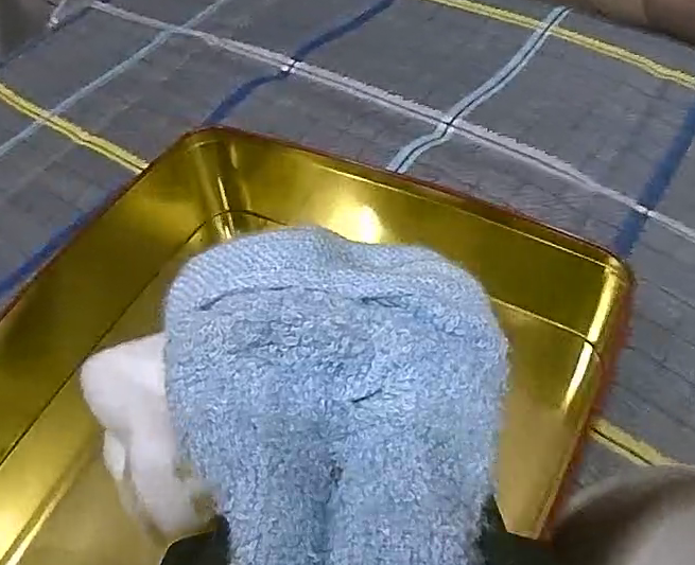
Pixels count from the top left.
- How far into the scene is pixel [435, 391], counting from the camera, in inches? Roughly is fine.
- 4 in
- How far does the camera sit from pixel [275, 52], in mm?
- 371 mm
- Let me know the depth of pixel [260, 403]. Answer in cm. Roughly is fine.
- 11 cm
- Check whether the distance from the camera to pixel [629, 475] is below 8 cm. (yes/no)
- No
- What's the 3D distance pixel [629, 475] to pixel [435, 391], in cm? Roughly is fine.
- 12 cm
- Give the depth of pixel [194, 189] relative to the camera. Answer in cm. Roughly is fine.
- 26 cm
